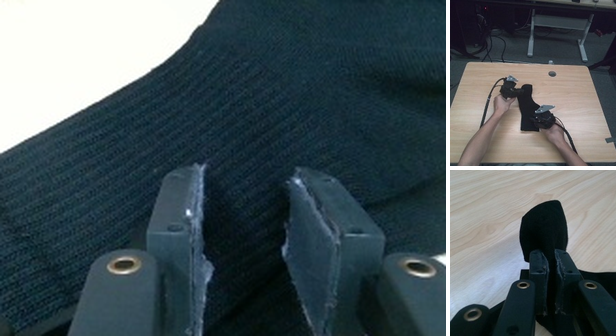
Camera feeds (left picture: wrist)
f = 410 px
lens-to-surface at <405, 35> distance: 0.149 m
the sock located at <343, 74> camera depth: 0.136 m
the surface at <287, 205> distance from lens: 0.110 m
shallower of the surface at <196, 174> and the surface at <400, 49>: The surface at <196, 174>
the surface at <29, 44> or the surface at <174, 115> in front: The surface at <174, 115>
